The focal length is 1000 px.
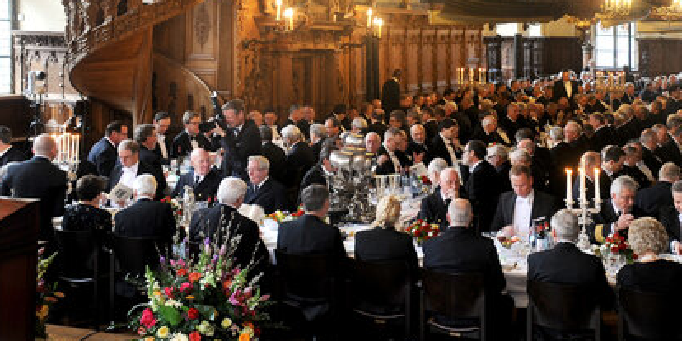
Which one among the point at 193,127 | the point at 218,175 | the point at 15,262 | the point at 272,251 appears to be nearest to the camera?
the point at 15,262

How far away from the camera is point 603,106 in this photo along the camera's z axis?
66.5ft

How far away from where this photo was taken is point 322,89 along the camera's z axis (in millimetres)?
18904

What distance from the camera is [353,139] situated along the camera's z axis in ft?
30.7

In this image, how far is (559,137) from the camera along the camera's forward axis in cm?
1297

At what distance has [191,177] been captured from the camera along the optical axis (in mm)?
10195

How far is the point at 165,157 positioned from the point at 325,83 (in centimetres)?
683

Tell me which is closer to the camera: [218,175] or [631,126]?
[218,175]

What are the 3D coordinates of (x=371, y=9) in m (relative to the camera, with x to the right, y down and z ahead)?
(0.60, -3.16, 19.64)

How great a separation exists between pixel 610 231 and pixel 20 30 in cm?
1329

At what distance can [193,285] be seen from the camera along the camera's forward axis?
544 cm

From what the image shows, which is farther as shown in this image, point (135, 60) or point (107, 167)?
point (135, 60)

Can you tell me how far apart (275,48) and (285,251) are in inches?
396

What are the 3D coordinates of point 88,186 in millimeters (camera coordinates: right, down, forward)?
(-2003, 131, 8114)

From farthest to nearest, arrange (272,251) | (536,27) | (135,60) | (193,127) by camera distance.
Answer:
1. (536,27)
2. (135,60)
3. (193,127)
4. (272,251)

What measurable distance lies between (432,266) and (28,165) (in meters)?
4.13

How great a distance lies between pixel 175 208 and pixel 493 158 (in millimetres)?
3533

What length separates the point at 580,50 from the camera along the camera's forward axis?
119 ft

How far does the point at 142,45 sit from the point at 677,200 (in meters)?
9.74

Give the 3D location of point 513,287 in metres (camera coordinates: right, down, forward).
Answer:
(1.24, 0.84, 7.16)

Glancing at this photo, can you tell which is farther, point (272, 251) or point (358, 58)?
point (358, 58)

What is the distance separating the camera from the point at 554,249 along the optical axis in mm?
6502

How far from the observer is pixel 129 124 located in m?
16.8
